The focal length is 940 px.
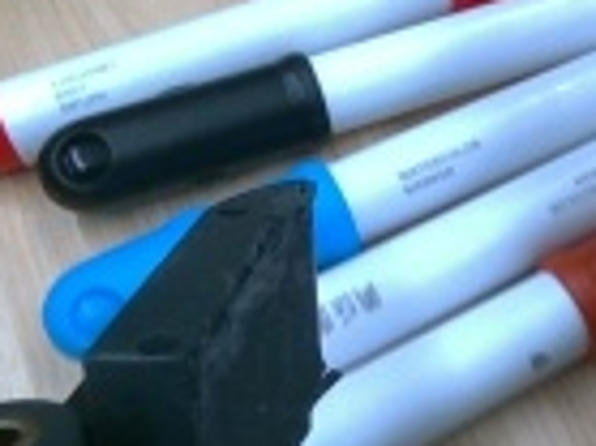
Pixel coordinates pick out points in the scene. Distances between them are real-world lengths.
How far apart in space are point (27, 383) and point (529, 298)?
0.078m

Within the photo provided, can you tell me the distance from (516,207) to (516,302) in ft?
0.054

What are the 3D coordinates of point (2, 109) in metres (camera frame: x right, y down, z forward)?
(-0.047, -0.019, 0.166)

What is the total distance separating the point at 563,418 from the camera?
0.142 metres

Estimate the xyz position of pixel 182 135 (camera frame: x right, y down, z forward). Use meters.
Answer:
(-0.018, -0.015, 0.160)

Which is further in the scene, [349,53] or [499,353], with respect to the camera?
[349,53]

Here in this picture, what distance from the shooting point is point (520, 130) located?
153mm

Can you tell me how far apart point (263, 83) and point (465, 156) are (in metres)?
0.037

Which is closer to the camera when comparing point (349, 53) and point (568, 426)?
point (568, 426)

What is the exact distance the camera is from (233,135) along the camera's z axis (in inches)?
6.31

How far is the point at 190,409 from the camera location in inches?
2.74

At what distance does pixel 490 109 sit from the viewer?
0.508ft

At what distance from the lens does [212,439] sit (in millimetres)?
72

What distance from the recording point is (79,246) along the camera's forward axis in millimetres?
168

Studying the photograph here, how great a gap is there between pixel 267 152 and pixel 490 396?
0.187ft

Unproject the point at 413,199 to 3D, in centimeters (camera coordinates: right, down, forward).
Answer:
(1.9, -0.4, 15.0)

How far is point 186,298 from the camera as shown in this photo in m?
0.078

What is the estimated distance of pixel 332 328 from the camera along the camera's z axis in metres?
0.139

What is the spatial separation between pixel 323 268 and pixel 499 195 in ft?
0.099
